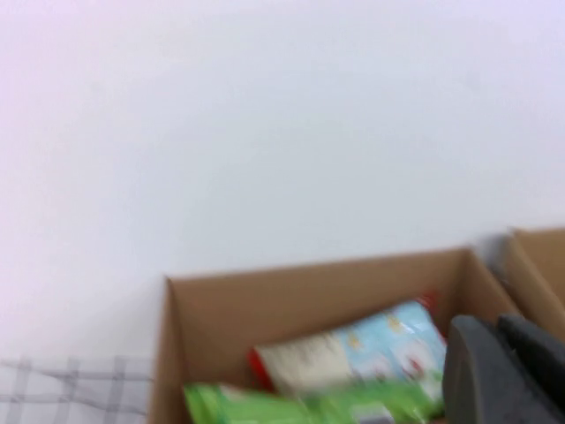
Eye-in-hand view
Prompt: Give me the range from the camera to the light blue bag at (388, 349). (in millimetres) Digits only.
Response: 489

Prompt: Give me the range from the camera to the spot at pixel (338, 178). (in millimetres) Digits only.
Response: 496

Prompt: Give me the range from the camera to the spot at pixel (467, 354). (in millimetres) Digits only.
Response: 94

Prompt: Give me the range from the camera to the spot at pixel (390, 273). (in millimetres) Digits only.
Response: 546

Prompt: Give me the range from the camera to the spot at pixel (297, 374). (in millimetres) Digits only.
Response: 512

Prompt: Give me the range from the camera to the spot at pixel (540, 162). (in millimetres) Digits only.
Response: 504

